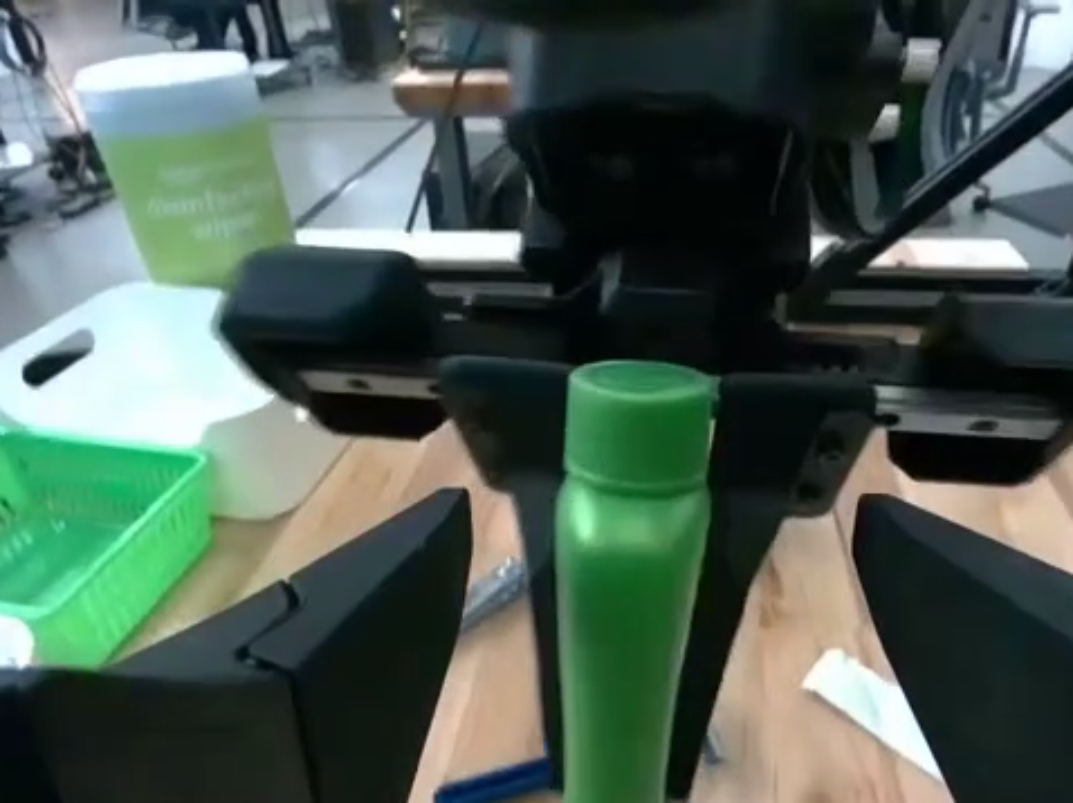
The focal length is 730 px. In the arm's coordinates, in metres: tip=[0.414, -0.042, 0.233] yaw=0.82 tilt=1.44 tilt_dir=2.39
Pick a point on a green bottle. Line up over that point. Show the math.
Green bottle: pixel (609, 539)
Where the gripper would land: (659, 706)
Gap right in the picture ≈ -0.009 m
Gap up in the picture ≈ -0.014 m (as if seen from straight overhead; perspective puts the point's pixel above the landing spot)
Picture right, in the arm's axes = (cos(yaw), sin(yaw)) = (cos(0.82), sin(0.82)) = (0.682, 0.731)
Picture up, in the arm's axes = (-sin(yaw), cos(yaw)) = (-0.731, 0.682)
Move = gap right × picture right + gap up × picture up = -0.009 × (0.682, 0.731) + (-0.014) × (-0.731, 0.682) = (0.004, -0.016) m
Goal = tip + move = (0.414, -0.042) + (0.004, -0.016) = (0.418, -0.058) m
Distance to move = √(0.004² + (-0.016)²) = 0.016 m
Already lined up (within 0.02 m)? 0.016 < 0.02, so yes
